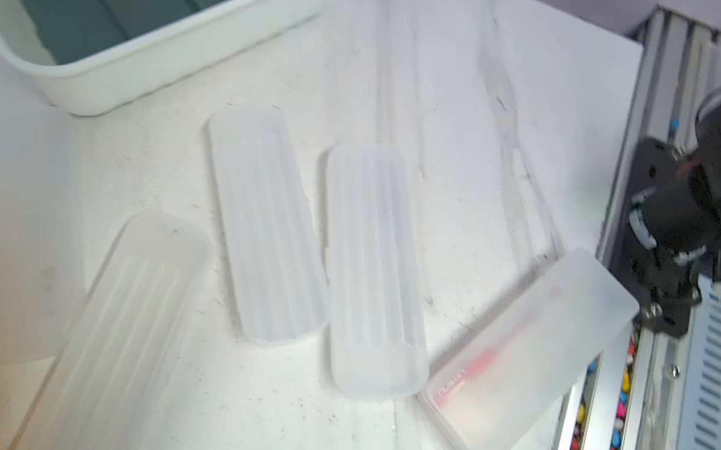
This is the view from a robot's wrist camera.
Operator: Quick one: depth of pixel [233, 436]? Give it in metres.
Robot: In this image, the depth of pixel [233, 436] is roughly 0.276 m.
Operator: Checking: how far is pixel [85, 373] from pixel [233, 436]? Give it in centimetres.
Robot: From pixel [85, 373] to pixel [233, 436] it is 12.2 cm.
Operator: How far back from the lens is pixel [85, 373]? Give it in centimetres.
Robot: Seen from the camera, pixel [85, 373] lies at a depth of 27.2 cm.
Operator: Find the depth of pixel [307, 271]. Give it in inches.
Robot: The depth of pixel [307, 271] is 13.5 in.
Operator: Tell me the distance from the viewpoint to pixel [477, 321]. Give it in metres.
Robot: The distance from the camera to pixel [477, 321] is 0.358 m.
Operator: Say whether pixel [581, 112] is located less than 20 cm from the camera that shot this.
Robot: No
